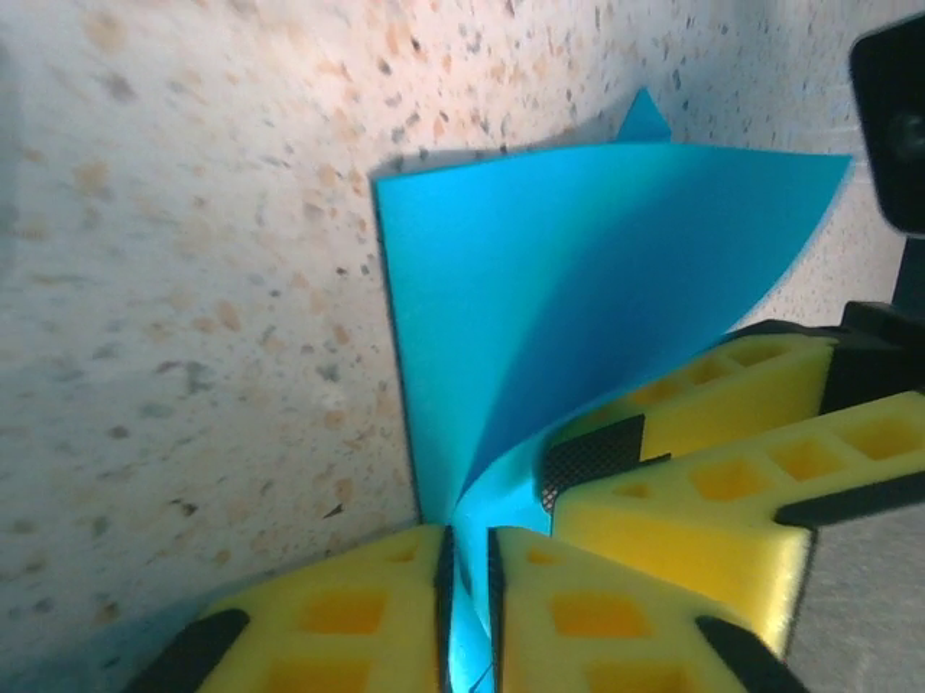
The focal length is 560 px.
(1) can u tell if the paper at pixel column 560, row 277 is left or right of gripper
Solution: right
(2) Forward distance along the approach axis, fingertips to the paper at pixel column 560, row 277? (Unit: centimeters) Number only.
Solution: 3.2
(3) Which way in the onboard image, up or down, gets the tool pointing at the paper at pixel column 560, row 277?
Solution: up
